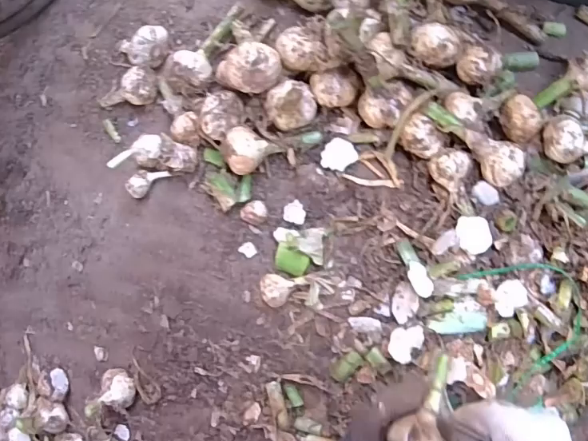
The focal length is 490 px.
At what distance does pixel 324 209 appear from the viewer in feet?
1.817

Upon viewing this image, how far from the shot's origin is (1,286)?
0.740 m

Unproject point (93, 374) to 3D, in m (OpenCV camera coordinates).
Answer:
(-0.300, 0.210, 0.653)

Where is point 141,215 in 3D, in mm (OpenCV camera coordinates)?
(-205, -12, 642)

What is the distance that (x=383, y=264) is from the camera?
0.525 m

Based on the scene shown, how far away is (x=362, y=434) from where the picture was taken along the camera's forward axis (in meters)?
0.354

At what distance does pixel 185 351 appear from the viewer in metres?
0.601

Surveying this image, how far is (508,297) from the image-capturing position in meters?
0.457

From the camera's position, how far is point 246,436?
1.858 feet

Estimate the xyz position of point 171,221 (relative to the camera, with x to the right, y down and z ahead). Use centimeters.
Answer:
(-15.7, -0.3, 62.1)

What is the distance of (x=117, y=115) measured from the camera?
2.169 feet

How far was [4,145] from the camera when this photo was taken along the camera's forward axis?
0.758 meters
